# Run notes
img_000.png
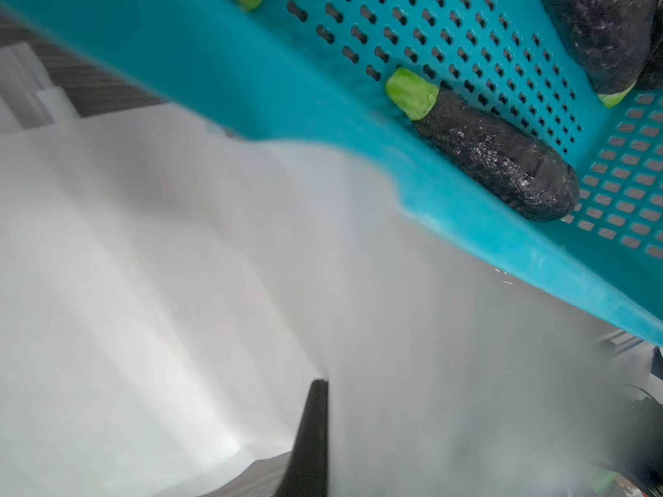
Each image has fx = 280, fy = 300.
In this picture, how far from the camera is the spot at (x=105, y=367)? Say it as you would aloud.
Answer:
six inches
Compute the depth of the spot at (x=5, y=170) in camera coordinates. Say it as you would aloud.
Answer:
four inches
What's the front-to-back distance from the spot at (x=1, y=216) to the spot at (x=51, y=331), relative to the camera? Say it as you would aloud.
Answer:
one inch
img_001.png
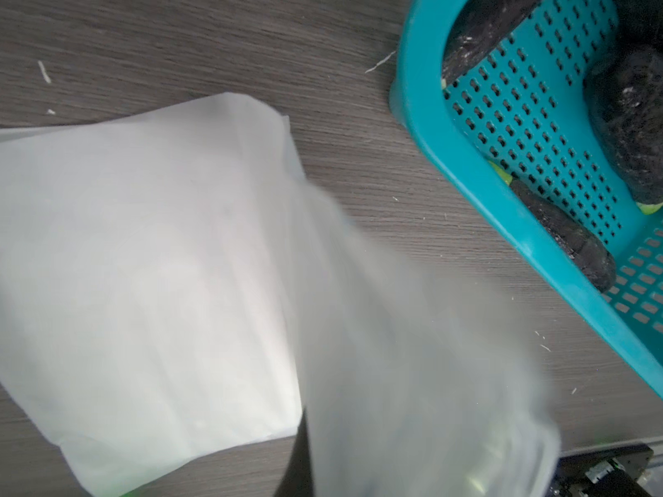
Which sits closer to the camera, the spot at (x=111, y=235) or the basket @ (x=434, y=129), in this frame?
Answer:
the basket @ (x=434, y=129)
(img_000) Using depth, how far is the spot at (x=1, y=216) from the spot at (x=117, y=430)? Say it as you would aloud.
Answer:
five inches
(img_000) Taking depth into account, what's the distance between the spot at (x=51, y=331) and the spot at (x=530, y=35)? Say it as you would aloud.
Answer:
twelve inches
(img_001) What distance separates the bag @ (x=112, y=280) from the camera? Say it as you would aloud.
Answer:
seven inches
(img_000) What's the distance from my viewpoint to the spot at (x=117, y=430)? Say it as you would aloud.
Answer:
six inches
